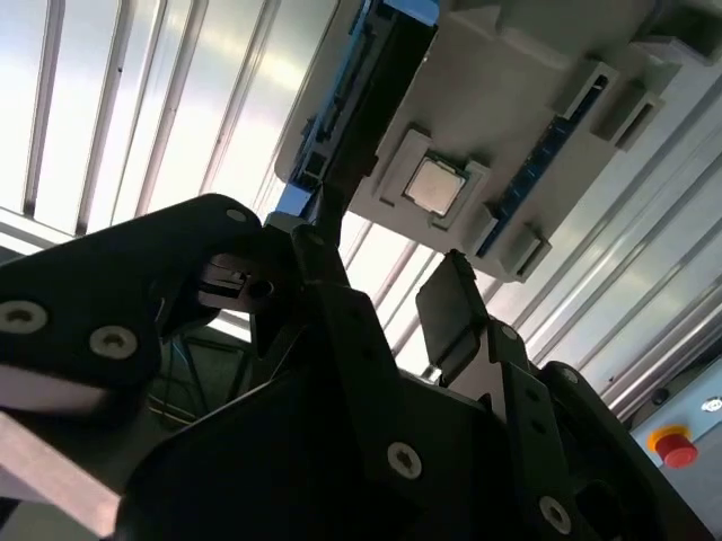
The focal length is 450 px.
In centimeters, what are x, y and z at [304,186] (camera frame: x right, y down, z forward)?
(-2.0, -3.0, 16.6)

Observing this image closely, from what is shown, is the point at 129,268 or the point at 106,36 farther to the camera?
the point at 106,36

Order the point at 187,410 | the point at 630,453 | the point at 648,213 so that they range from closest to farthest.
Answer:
the point at 630,453 < the point at 648,213 < the point at 187,410

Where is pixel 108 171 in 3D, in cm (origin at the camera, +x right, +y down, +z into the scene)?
(-18.5, -7.2, 32.9)

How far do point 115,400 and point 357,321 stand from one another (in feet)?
0.140

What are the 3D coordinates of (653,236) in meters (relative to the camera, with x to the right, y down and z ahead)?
(0.229, -0.025, 0.345)

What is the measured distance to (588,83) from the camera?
0.265 metres

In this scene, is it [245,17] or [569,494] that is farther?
[245,17]

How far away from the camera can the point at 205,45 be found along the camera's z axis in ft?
0.937

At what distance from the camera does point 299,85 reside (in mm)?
296

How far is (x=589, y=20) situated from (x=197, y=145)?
26.7 centimetres

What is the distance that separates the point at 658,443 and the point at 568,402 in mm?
373

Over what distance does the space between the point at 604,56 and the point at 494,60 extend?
6.9 cm

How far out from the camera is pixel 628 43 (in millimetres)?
273

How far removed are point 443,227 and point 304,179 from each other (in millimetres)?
179

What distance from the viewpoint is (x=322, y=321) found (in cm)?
8.4

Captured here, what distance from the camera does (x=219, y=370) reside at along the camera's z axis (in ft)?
4.858

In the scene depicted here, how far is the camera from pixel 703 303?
37.4cm

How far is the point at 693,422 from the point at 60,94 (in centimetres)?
56.3

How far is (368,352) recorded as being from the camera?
8.1 cm

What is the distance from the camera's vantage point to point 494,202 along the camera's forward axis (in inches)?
12.81

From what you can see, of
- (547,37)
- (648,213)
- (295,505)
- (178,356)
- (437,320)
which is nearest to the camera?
(295,505)

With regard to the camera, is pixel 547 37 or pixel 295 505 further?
pixel 547 37
